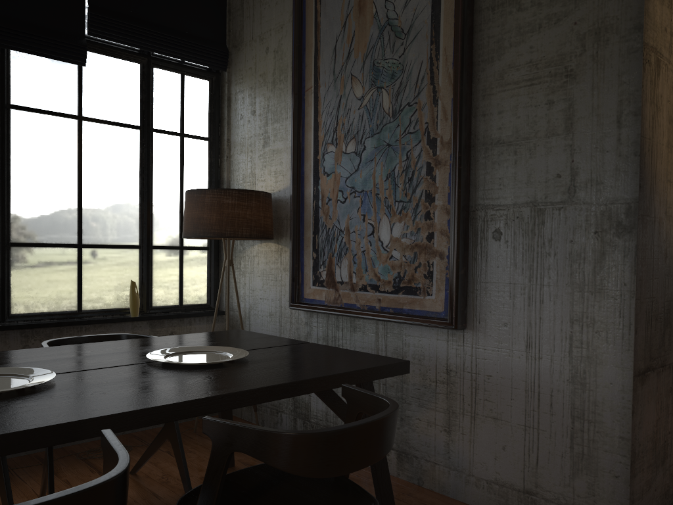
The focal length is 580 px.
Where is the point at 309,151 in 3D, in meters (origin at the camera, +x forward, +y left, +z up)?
(4.65, 0.21, 0.95)

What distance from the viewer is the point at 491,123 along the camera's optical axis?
3.52 meters

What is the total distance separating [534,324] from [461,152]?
1116mm

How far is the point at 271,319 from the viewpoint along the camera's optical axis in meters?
5.13

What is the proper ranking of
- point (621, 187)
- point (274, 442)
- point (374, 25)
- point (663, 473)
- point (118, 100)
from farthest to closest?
point (118, 100) > point (374, 25) > point (663, 473) > point (621, 187) > point (274, 442)

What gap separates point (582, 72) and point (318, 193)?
6.93 feet

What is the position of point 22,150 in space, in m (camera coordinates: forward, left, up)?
(4.44, 2.39, 0.92)

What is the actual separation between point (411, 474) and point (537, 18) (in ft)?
9.77

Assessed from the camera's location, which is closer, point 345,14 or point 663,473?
point 663,473

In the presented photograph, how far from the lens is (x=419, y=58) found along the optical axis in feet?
12.6

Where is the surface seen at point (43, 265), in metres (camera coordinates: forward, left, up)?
(4.57, 2.30, 0.05)

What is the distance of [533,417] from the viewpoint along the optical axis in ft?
11.0

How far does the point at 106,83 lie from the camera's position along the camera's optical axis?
15.9 ft

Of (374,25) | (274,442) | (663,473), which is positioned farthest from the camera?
(374,25)

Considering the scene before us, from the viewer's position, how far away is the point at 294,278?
474 cm

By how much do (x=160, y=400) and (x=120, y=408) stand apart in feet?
0.52

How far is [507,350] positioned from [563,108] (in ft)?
4.64

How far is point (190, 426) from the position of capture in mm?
5214

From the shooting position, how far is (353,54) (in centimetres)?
428

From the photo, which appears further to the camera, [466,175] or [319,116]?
[319,116]

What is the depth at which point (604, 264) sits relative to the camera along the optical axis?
305 centimetres

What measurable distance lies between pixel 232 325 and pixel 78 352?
2408 mm
